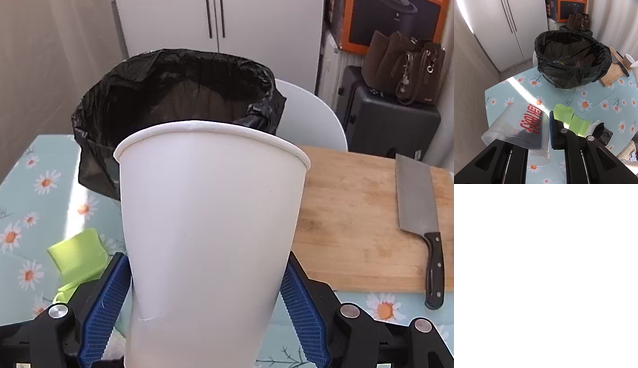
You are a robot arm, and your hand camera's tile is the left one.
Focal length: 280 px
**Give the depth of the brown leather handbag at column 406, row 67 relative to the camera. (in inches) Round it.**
The brown leather handbag at column 406, row 67 sits about 27 inches away.

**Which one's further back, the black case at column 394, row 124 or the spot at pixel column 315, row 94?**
Looks like the spot at pixel column 315, row 94.

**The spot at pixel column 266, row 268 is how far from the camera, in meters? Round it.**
I'd say 0.09 meters.

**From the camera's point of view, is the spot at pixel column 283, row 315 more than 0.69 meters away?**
No

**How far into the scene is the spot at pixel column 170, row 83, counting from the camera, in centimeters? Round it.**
About 41 centimeters from the camera.

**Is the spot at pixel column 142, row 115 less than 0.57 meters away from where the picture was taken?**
Yes

